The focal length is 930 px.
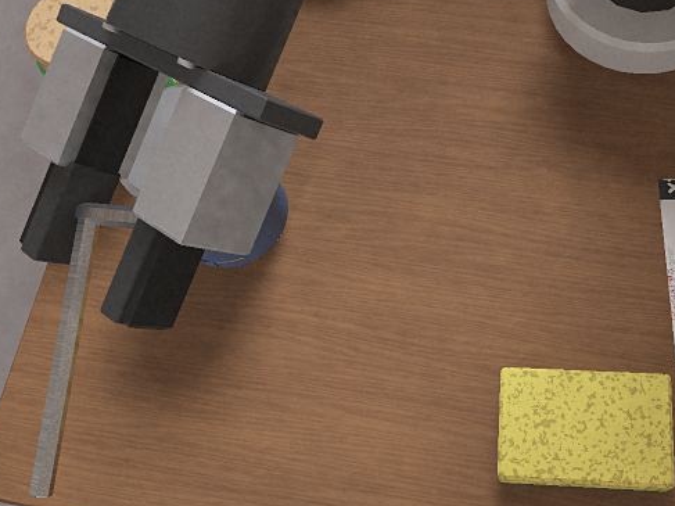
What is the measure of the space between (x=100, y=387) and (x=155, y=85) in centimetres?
34.6

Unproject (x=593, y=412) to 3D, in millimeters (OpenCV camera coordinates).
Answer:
(140, 87, 505)

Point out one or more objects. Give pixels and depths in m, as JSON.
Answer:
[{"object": "sponge", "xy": [585, 430], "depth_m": 0.503}, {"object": "hex key", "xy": [69, 337], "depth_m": 0.274}]

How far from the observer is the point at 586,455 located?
1.635 feet

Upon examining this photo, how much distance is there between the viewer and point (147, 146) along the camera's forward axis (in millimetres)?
512

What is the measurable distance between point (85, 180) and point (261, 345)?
1.029 ft

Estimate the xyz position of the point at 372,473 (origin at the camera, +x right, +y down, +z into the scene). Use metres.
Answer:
(0.020, 0.126, 0.542)

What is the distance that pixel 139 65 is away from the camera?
0.274 metres

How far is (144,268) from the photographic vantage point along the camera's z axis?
0.821ft

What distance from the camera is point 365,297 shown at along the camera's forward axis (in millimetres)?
578

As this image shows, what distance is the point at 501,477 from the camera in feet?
1.654

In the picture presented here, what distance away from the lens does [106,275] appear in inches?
24.17

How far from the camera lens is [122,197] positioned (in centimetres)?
63.1
